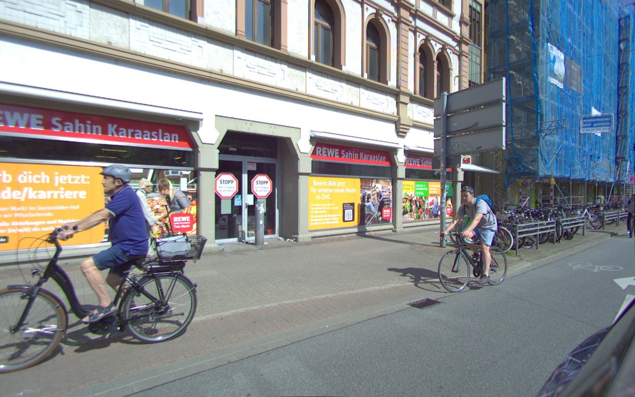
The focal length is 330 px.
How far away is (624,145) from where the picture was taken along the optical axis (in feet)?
94.2

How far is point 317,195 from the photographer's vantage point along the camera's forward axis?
1039 centimetres

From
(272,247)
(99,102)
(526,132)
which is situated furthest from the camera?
(526,132)

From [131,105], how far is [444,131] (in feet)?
25.9

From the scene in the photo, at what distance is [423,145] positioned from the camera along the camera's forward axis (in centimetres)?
1359

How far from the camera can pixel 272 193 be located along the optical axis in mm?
11264

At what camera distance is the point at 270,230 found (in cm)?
1040

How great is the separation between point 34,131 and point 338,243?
287 inches

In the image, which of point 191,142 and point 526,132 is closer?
point 191,142

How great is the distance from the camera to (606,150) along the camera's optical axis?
25413 mm

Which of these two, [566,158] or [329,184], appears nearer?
[329,184]

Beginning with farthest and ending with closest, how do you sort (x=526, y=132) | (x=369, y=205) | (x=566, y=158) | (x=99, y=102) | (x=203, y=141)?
(x=526, y=132), (x=566, y=158), (x=369, y=205), (x=203, y=141), (x=99, y=102)

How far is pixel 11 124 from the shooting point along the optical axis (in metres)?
5.89

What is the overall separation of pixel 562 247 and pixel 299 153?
26.6 ft

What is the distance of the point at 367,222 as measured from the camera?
11.8m

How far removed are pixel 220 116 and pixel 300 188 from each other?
3001 mm

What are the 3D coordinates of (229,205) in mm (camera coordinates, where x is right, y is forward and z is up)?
(-2377, 9282, -290)

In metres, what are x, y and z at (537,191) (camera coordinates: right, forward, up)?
(15.39, 22.50, 0.24)

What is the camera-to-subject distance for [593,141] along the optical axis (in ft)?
76.1

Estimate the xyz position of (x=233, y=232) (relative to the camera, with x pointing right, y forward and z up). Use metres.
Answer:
(-2.51, 10.31, -1.14)

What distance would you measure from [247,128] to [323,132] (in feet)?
7.87

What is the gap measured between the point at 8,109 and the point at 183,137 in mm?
3045

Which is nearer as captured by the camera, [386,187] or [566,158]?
[386,187]
